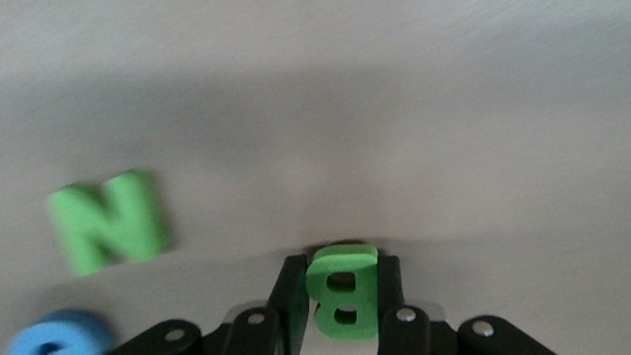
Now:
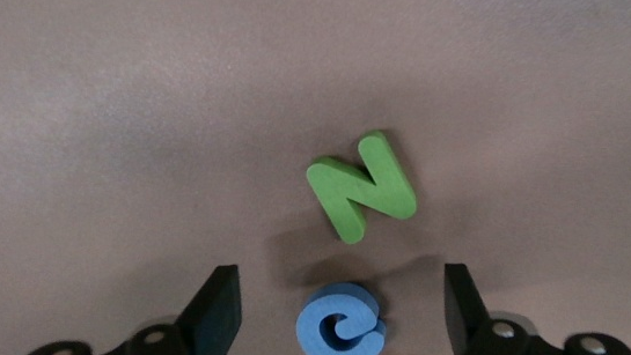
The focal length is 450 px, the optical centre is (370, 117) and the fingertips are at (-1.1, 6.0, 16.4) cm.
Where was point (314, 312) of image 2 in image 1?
[30, 337]
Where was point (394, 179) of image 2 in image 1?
[139, 221]
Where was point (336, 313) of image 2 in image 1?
[56, 341]
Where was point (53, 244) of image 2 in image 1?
out of view
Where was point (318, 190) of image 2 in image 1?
[57, 218]
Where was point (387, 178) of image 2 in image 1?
[131, 219]
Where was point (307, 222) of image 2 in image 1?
[43, 246]
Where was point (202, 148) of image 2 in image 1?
out of view
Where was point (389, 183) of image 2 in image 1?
[133, 223]
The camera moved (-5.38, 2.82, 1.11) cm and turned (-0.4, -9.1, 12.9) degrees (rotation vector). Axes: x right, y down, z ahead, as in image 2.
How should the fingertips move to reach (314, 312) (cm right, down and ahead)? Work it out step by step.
In image 1: (30, 337)
Lens distortion: small
With the camera's turn undone = (30, 337) rotated by (0.4, 9.1, -12.9) degrees = (181, 370)
Disparity in x = 181 - 314 = -133 px
Pixels from centre = 181 - 370 = -189 px
Depth = (focal length * move right - pixels from centre * move ahead) / disparity = (450 * (-5.38) - (-189) * 1.11) / (-133) = (-2421 - (-209.79)) / (-133) = -2211.21 / (-133) = 16.6 cm
Right of the camera = (x - centre x) * depth / focal length = (314 - 370) * 16.6 / 450 = -2.1 cm
Down from the camera = (y - centre y) * depth / focal length = (312 - 117) * 16.6 / 450 = 7.2 cm
From the fingertips = (right, down, depth) - fingertips = (-2.1, 7.2, 16.6) - (-1.1, 6.0, 16.4) = (-1.0, 1.2, 0.2) cm
Would the fingertips close on that exact spot? maybe
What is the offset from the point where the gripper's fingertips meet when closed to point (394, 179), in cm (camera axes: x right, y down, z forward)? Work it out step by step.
In image 1: (139, 221)
Lens distortion: small
With the camera's turn undone = (139, 221) rotated by (0.4, 9.1, -12.9) degrees = (249, 250)
Disparity in x = 249 - 394 = -145 px
Pixels from centre = 249 - 370 = -121 px
Depth = (focal length * move right - pixels from centre * move ahead) / disparity = (450 * (-5.38) - (-121) * 1.11) / (-145) = (-2421 - (-134.31)) / (-145) = -2286.69 / (-145) = 15.8 cm
Right of the camera = (x - centre x) * depth / focal length = (394 - 370) * 15.8 / 450 = 0.8 cm
Down from the camera = (y - centre y) * depth / focal length = (179 - 117) * 15.8 / 450 = 2.2 cm
From the fingertips = (right, down, depth) - fingertips = (0.8, 2.2, 15.8) - (-1.1, 6.0, 16.4) = (1.9, -3.8, -0.6) cm
Would the fingertips close on that exact spot? no
